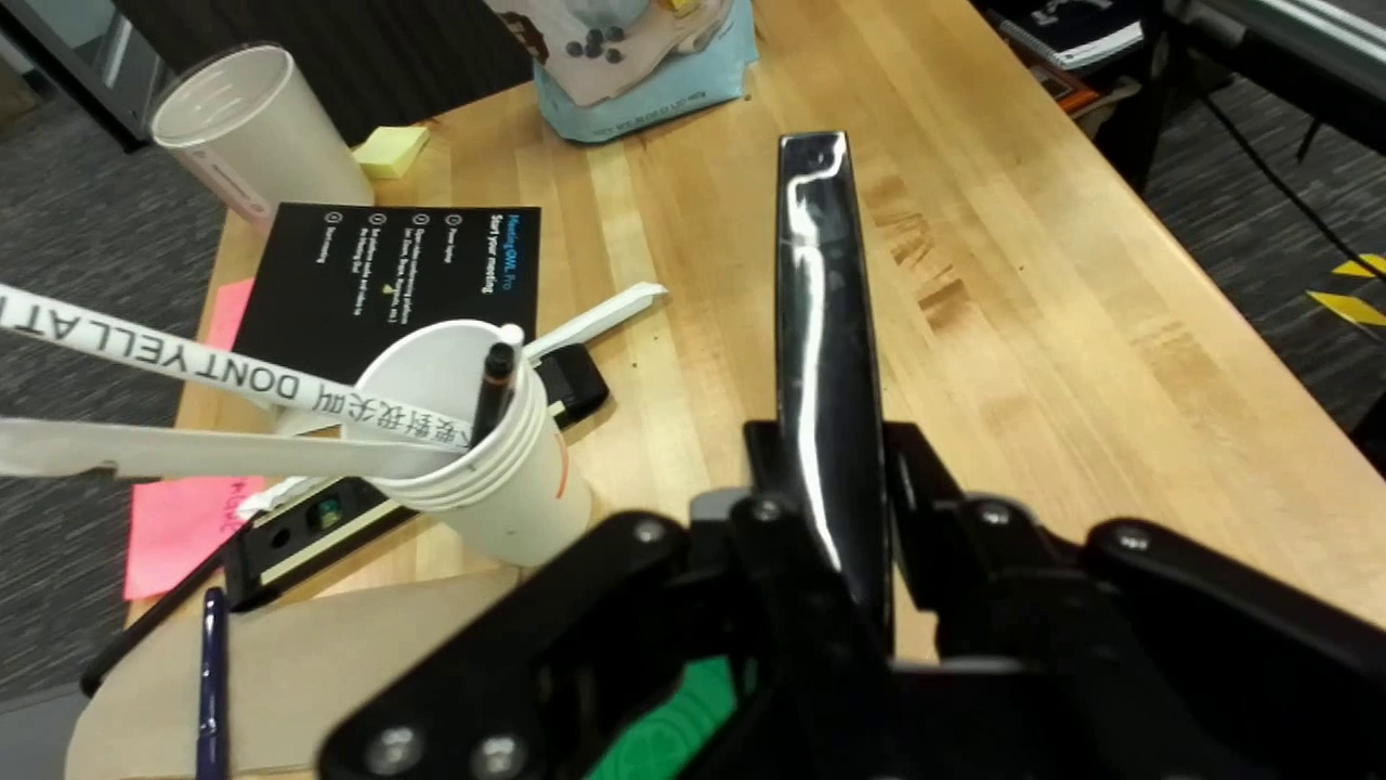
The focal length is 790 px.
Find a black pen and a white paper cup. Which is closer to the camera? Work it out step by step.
Black pen: pixel (498, 372), depth ~ 26.7 cm
White paper cup: pixel (243, 126), depth ~ 48.6 cm
Comparison: 26.7 < 48.6
Answer: black pen
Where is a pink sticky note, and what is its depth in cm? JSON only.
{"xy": [185, 521], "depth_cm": 46.2}
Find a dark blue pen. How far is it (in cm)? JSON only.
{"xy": [213, 749], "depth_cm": 36.9}
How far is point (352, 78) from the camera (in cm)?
84.8
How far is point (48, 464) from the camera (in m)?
0.171
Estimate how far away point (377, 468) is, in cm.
28.9
